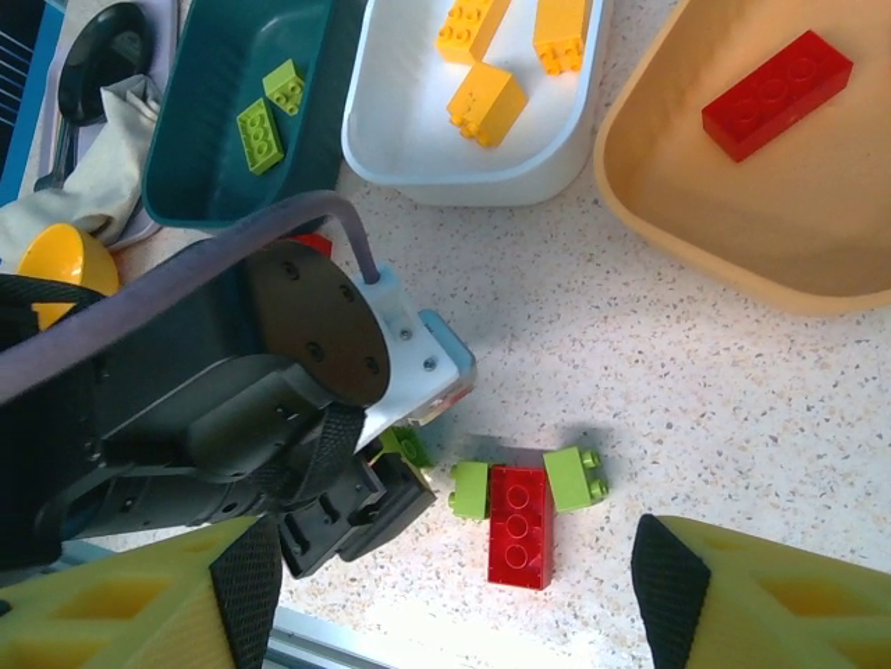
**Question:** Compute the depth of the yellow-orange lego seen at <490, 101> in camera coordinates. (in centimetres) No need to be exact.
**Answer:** approx. 35 centimetres

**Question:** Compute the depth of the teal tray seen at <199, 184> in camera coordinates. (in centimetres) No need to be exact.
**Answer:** approx. 49 centimetres

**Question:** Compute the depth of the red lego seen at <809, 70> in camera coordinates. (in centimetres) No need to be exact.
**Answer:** approx. 28 centimetres

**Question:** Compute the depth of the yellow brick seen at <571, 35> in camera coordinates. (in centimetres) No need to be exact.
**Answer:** approx. 34 centimetres

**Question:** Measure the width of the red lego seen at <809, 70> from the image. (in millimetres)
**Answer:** approx. 36 millimetres

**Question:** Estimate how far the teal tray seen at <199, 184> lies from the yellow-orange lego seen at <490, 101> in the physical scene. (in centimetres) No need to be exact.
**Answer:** approx. 29 centimetres

